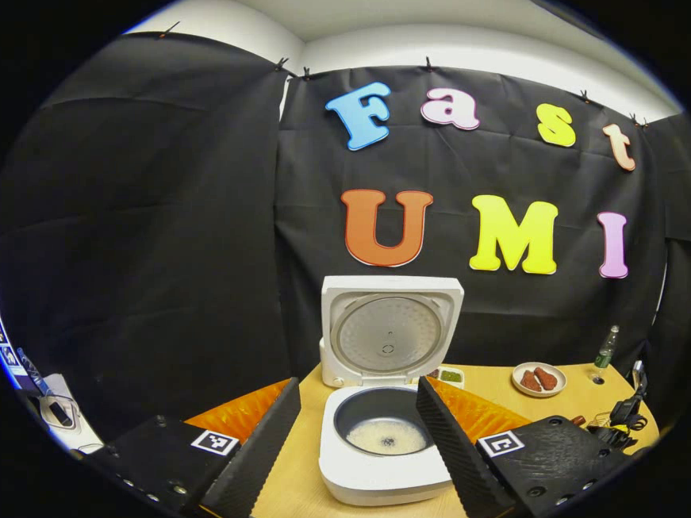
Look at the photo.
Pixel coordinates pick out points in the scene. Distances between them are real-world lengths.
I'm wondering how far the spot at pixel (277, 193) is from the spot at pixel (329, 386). ~76.3 cm.
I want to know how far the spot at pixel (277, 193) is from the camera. ~90.8 cm.
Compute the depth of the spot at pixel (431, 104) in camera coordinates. ~74.9 cm.
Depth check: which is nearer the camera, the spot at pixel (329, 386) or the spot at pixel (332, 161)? The spot at pixel (329, 386).
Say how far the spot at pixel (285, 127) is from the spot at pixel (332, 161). ~28.3 cm.
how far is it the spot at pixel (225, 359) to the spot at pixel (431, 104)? ~127.2 cm.
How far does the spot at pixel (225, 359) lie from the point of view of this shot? ~72.6 cm.
